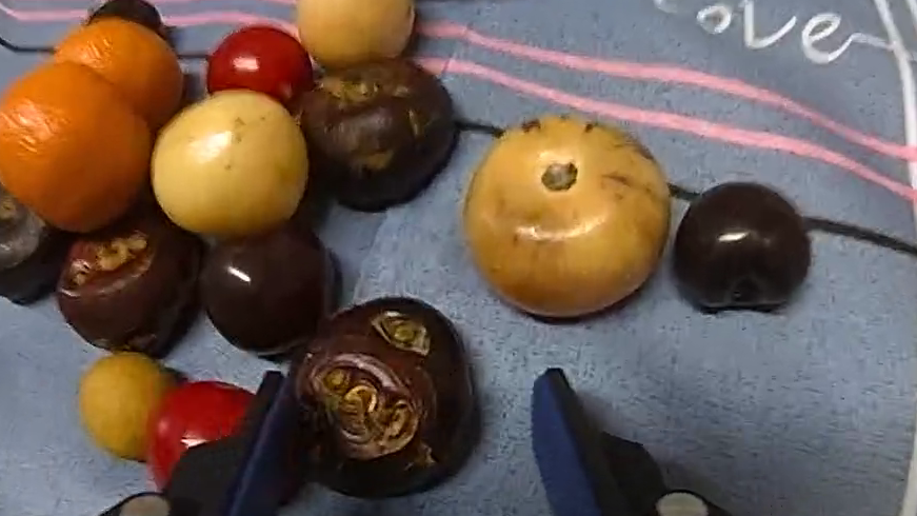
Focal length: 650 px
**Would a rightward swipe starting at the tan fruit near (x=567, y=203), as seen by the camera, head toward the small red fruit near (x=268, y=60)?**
no

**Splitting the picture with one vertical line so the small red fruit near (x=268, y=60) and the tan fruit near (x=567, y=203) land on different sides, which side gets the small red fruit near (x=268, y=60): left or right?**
left

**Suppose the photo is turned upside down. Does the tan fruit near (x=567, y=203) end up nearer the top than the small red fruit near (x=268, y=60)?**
yes

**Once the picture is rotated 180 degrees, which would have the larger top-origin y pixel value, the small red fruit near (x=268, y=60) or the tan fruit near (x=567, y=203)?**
the small red fruit

